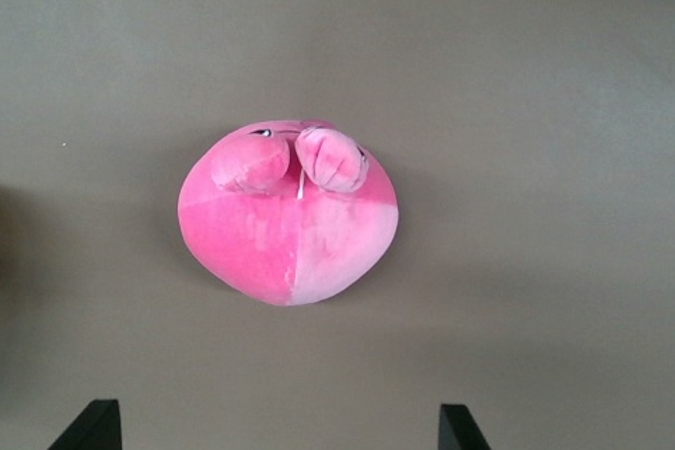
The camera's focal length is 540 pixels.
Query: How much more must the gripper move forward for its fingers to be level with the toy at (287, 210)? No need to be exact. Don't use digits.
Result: twenty-six centimetres
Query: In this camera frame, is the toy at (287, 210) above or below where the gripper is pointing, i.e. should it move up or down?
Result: up
